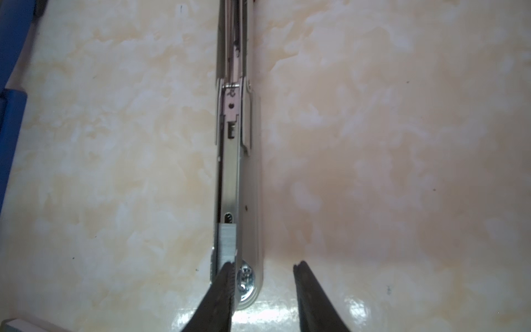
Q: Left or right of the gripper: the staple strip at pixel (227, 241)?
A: Left.
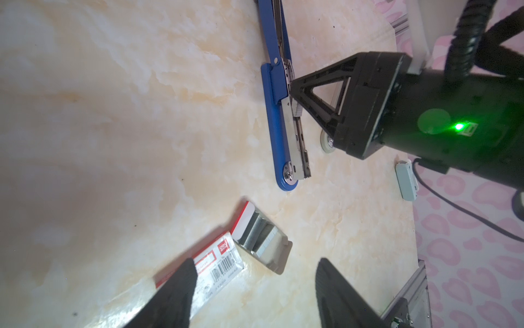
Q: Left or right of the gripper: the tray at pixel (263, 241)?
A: Right.
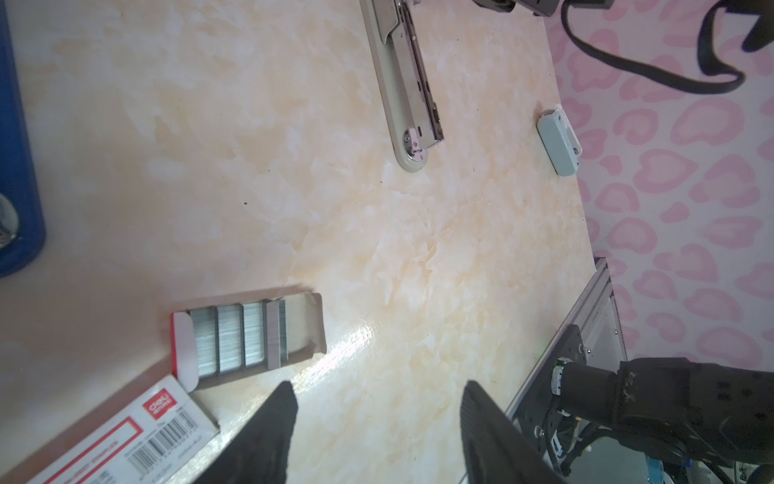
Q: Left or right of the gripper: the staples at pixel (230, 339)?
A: Left.
